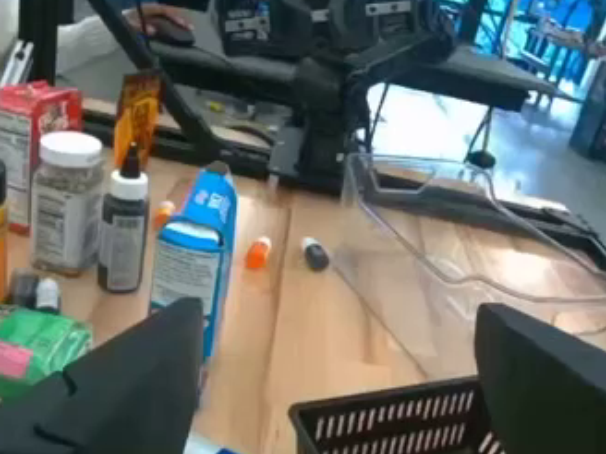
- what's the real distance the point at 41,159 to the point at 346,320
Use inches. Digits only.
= 10.7
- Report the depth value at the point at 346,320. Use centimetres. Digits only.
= 50.9
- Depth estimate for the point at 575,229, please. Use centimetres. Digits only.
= 79.7
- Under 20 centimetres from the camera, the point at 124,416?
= yes
